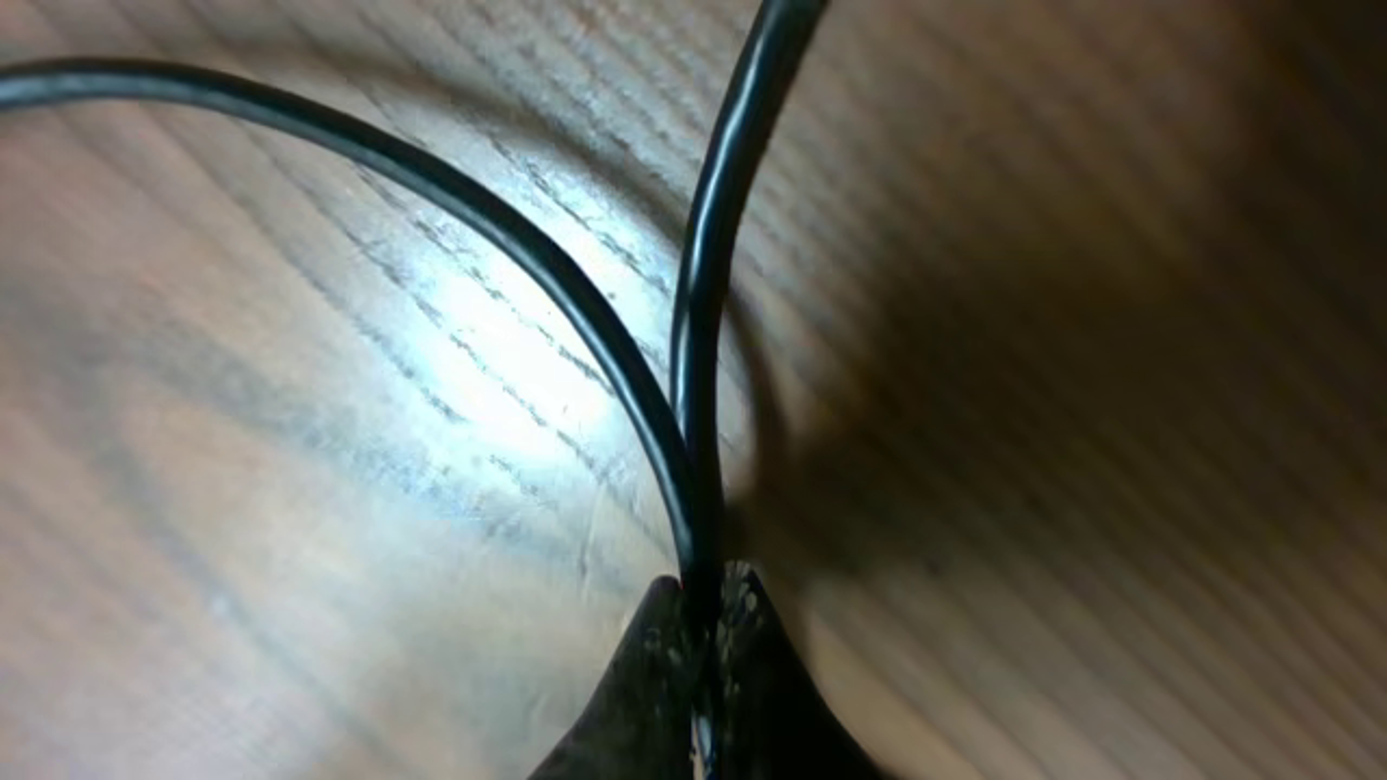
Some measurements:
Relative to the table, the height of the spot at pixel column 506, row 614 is 0.0cm.
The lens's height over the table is 8.6cm.
